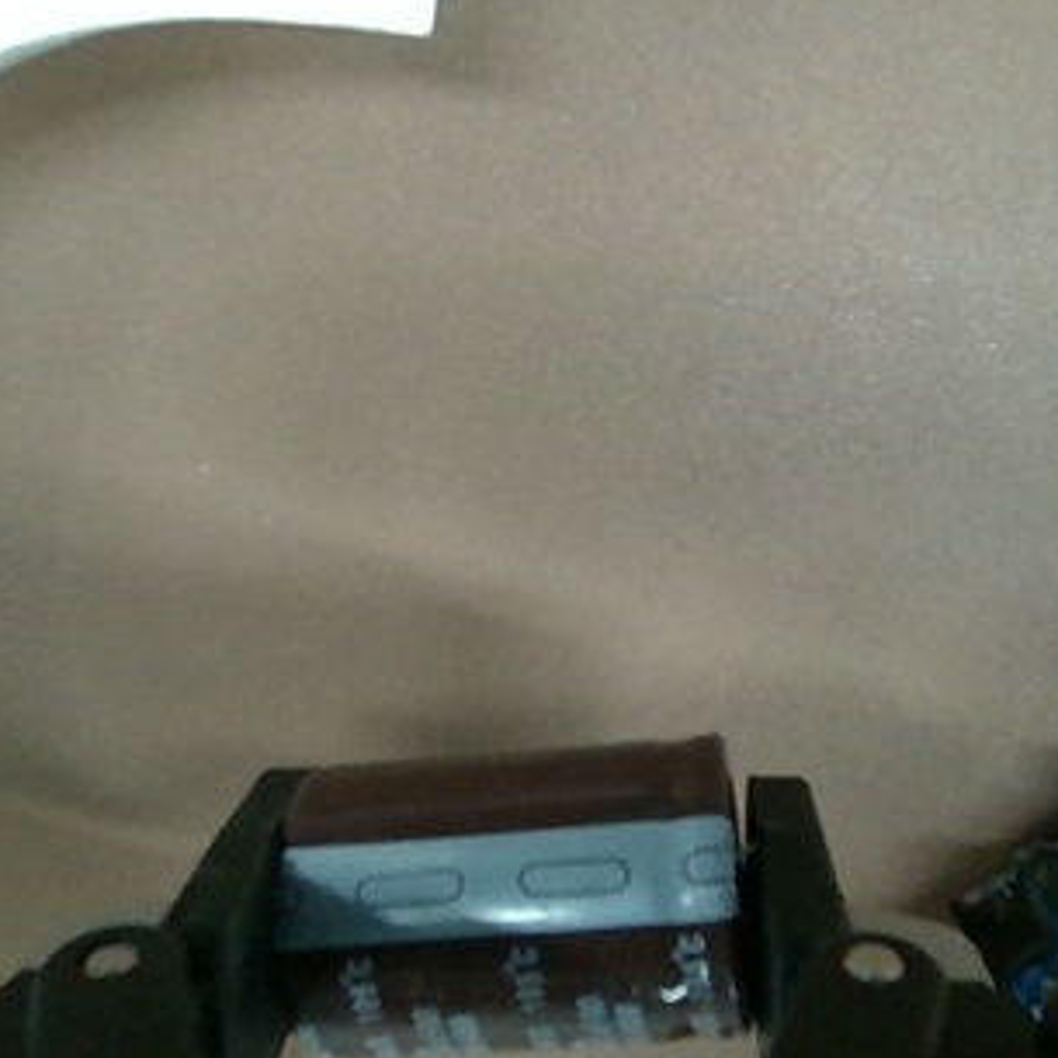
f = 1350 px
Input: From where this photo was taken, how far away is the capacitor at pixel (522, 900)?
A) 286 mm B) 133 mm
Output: B
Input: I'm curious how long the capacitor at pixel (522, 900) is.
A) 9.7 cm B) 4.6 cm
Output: B
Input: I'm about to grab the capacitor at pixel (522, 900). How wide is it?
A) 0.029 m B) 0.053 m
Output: A
